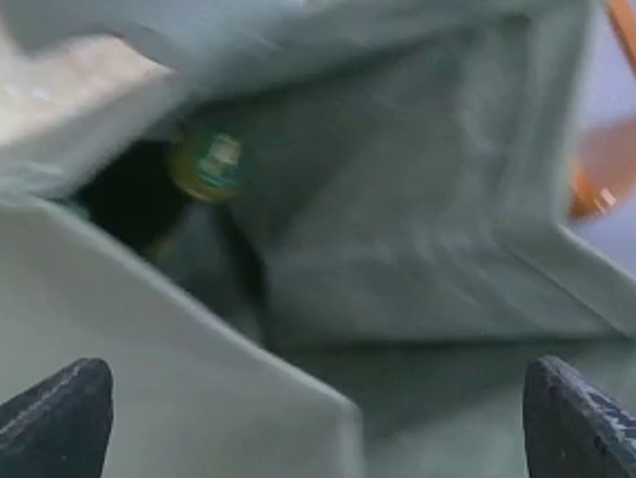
The bag at (401, 225) is how far from the camera?
(1) 811 mm
(2) 381 mm
(3) 84 mm
(4) 179 mm
(2) 381 mm
Along the viewing direction, how far away is pixel (419, 161)?
(1) 378 mm
(2) 629 mm
(1) 378 mm
Who's farther from the camera here, pixel (116, 472) or pixel (18, 61)?
(1) pixel (18, 61)
(2) pixel (116, 472)
(1) pixel (18, 61)
Tell me how far into the scene pixel (67, 383) sits, measured from the camera.
(1) 130 mm
(2) 70 mm
(1) 130 mm
What depth does the camera see pixel (32, 196) at?
(1) 202 mm
(2) 305 mm
(3) 134 mm
(4) 459 mm
(1) 202 mm
am i right that pixel (319, 465) is further from camera than pixel (521, 30)
(1) No
(2) Yes
(1) No
